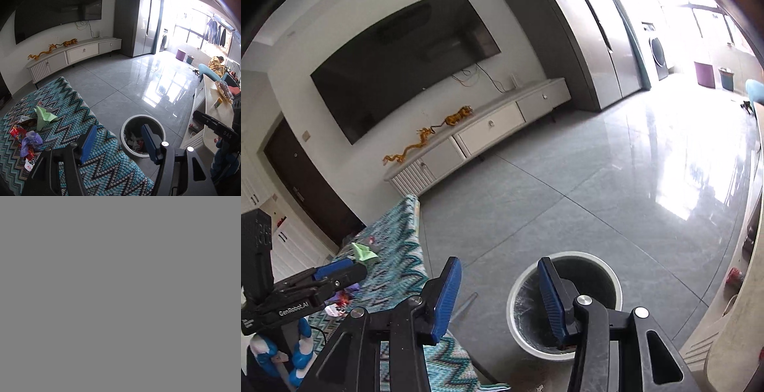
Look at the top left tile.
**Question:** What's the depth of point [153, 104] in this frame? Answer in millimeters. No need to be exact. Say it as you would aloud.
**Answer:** nine hundred sixty-five millimetres

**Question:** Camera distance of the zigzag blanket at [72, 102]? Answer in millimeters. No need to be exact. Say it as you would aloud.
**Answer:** two hundred seventy-nine millimetres

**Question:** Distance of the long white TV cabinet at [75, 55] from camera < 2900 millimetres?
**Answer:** yes

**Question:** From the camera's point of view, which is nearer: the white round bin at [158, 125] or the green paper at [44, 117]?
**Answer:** the green paper

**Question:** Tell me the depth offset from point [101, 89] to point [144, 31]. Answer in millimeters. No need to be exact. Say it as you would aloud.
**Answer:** four hundred thirty-one millimetres

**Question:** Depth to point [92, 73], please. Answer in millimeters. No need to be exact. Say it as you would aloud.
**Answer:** one thousand two hundred eighty-six millimetres

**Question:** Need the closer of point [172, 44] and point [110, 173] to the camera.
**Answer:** point [110, 173]

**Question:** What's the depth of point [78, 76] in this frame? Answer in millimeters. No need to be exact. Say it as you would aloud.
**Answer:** one thousand two hundred sixteen millimetres

